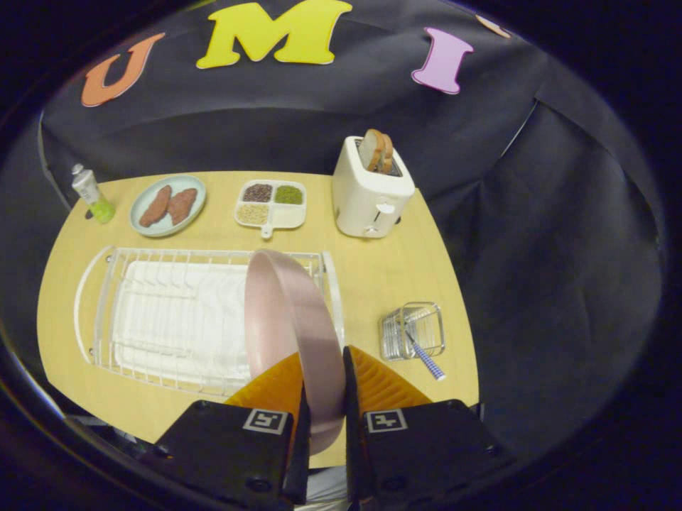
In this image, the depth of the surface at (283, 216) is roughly 52.1 centimeters.
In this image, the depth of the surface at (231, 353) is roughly 31.4 centimeters.
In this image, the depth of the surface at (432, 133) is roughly 60.2 centimeters.
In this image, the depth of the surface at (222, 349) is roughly 31.2 centimeters.
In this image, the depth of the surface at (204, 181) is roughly 54.4 centimeters.
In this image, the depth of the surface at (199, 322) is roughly 32.7 centimeters.
